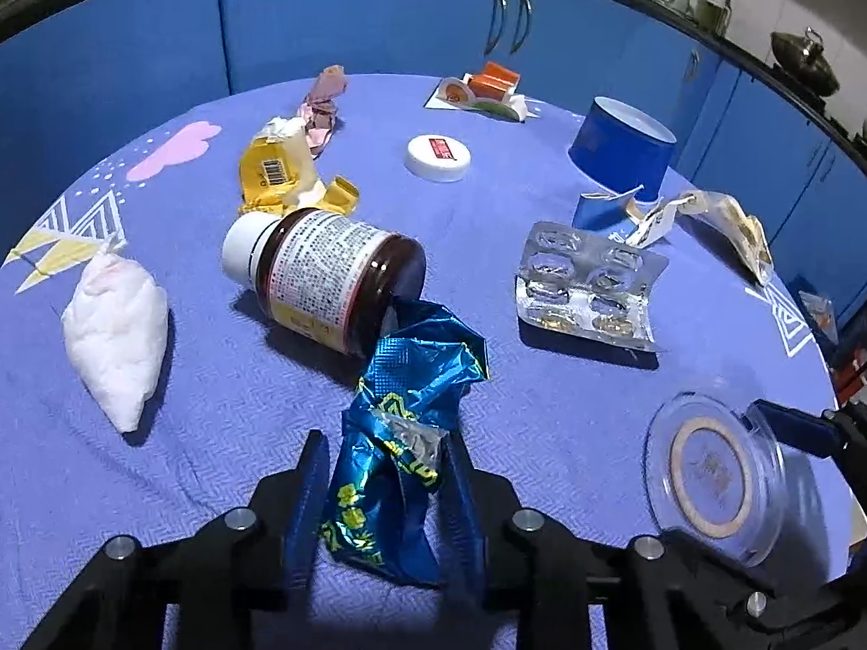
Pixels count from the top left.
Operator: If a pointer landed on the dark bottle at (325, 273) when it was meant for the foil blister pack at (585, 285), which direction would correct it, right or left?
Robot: right
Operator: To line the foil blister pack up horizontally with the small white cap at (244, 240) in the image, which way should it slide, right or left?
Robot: left
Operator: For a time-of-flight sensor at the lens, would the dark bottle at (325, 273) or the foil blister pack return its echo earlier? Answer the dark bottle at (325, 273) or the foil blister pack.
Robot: the dark bottle
